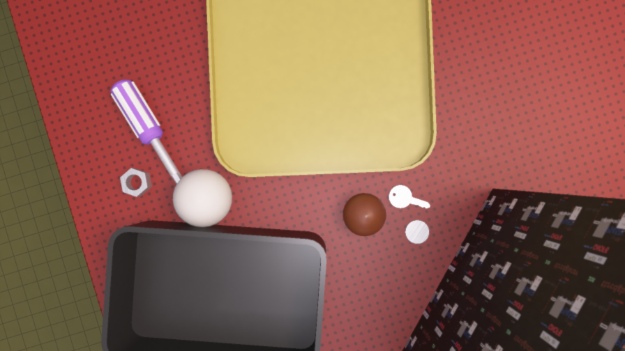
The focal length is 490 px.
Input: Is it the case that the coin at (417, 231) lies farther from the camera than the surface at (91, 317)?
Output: no
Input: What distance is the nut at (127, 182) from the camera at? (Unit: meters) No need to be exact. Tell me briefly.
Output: 0.51m, roughly.
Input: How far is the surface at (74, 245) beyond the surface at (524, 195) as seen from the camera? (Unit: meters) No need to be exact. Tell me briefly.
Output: 0.76m farther.
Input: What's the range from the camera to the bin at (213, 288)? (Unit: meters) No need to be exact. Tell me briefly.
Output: The bin at (213, 288) sits about 0.51m away.
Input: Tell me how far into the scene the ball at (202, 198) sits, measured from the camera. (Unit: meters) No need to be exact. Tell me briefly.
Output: The ball at (202, 198) sits about 0.46m away.
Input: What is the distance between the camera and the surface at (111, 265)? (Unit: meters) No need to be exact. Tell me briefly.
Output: About 0.45m from the camera.
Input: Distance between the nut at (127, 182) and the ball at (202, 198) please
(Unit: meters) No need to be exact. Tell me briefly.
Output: My estimate is 0.10m.
